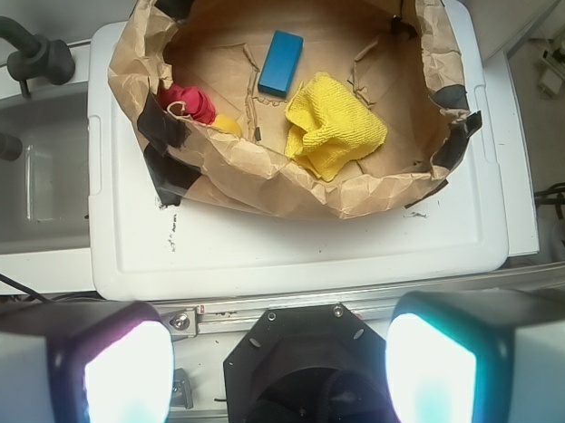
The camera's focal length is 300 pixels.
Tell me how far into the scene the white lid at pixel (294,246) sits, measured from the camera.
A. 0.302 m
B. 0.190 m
A.
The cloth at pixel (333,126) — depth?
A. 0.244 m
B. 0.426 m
A.
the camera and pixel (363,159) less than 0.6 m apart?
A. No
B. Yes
B.
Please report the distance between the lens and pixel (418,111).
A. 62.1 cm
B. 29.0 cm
B.
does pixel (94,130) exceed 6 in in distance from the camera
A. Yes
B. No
A.
